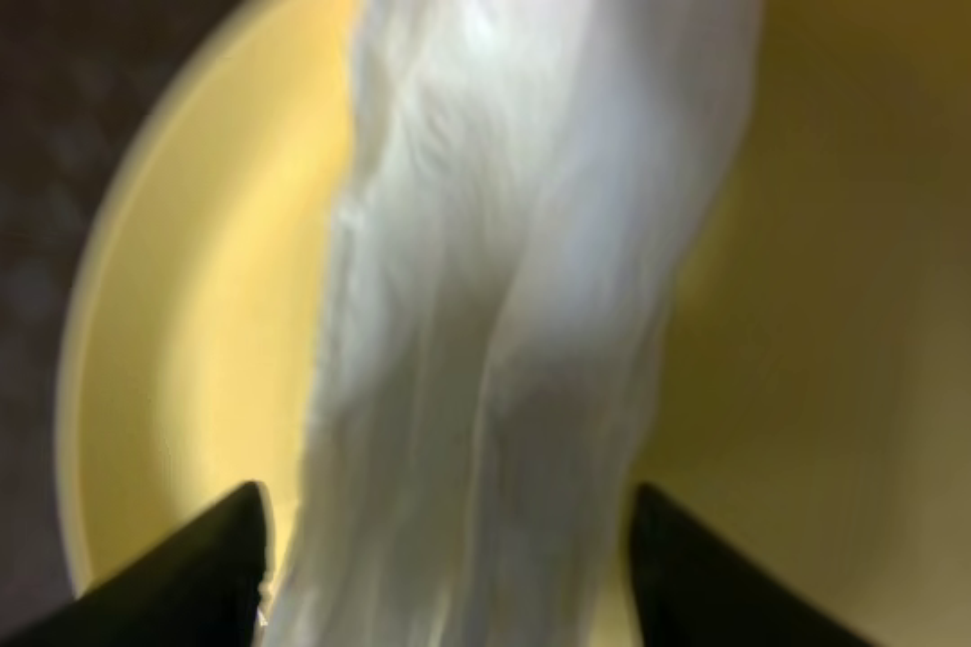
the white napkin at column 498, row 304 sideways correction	Right 0.01 m
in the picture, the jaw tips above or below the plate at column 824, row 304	Below
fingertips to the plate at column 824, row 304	Right 0.07 m, then up 0.03 m, then forward 0.03 m
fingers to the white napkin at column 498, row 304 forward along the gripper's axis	0.03 m
